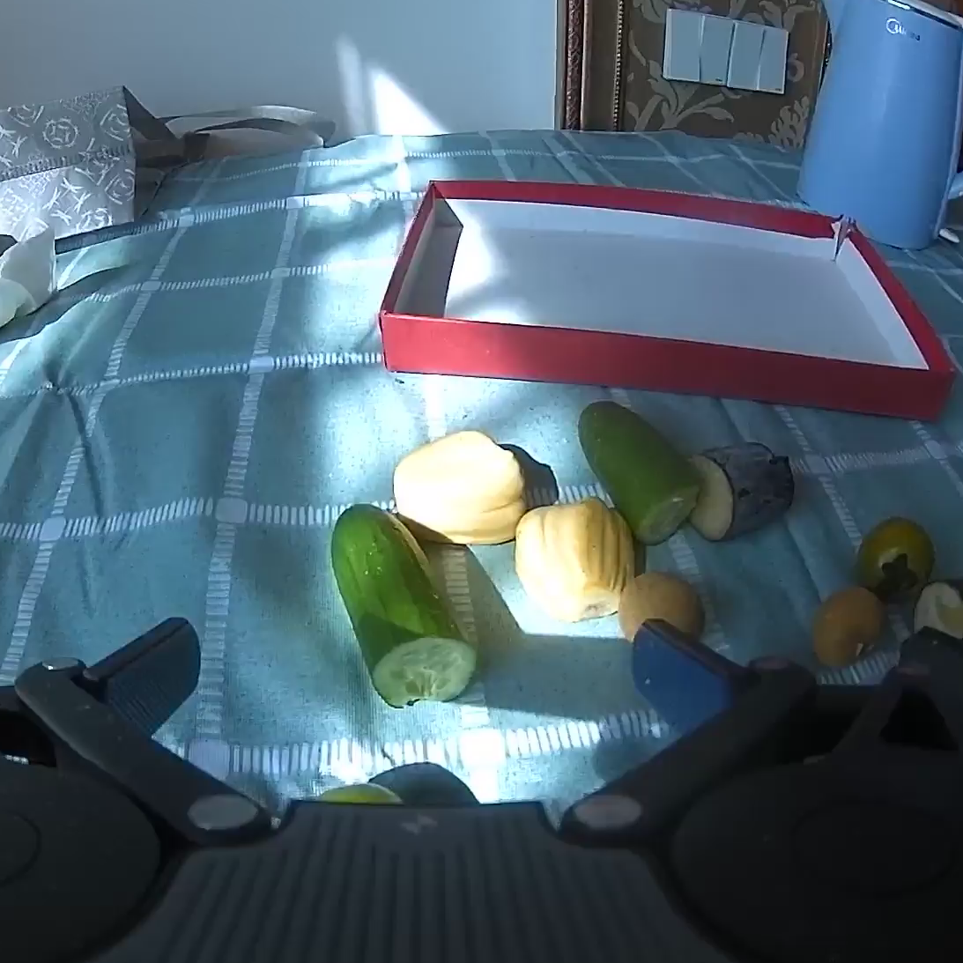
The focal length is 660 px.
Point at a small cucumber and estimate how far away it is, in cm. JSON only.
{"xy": [415, 650], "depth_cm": 19.5}
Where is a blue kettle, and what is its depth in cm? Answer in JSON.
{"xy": [885, 129], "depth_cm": 40.4}
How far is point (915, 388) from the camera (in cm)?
27.2
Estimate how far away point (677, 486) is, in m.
0.229
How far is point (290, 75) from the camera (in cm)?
69.4
